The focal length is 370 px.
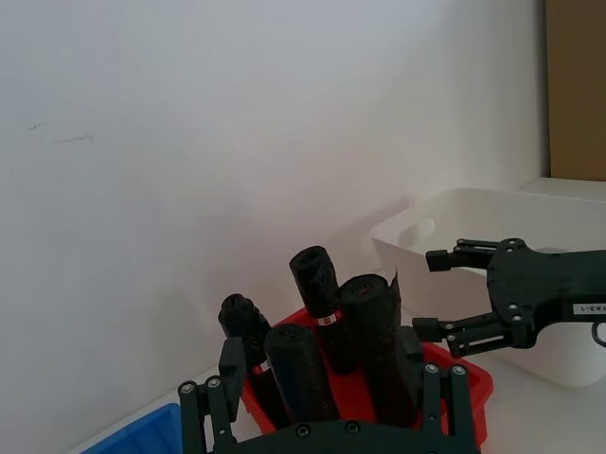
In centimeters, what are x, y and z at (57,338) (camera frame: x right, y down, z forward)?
(-29.5, 13.9, 44.1)

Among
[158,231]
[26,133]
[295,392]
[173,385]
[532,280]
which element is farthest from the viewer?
[173,385]

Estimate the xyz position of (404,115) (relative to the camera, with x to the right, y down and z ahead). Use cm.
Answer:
(16.8, -17.9, 62.7)

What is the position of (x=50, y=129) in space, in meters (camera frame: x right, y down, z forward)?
(-0.277, -0.101, 0.403)

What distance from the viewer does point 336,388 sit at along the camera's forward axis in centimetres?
43.8

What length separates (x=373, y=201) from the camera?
2.062 ft

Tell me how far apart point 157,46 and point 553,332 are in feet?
1.674

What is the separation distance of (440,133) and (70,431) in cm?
71.7

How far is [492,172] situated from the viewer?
75.5 cm

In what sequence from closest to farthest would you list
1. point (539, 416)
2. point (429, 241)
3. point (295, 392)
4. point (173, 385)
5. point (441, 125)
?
point (295, 392)
point (539, 416)
point (173, 385)
point (429, 241)
point (441, 125)

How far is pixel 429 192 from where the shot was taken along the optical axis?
2.244 feet

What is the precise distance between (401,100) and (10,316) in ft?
2.014

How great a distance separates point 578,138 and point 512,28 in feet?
0.815

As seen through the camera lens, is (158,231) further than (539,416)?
Yes

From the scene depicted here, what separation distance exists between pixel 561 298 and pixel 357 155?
1.327 feet

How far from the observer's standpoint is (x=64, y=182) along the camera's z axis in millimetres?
418

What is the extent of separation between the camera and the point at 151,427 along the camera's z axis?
0.379m

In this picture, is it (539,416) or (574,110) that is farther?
(574,110)

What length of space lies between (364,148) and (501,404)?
15.46 inches

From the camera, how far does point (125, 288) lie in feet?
1.535

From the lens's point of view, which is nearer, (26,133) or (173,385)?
(26,133)

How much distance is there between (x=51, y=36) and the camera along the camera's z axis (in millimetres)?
390

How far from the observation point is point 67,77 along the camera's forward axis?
0.402 meters
